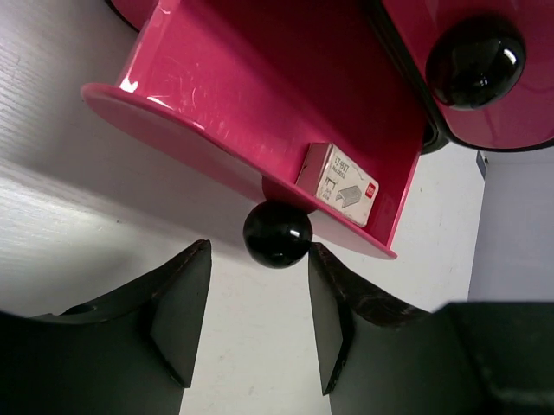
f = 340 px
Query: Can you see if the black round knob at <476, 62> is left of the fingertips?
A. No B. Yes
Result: A.
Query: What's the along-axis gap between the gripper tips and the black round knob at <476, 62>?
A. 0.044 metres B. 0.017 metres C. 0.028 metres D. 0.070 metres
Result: C.
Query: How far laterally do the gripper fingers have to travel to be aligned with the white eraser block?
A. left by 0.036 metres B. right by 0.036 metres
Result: B.
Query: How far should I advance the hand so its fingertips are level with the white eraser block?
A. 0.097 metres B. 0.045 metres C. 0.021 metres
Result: B.
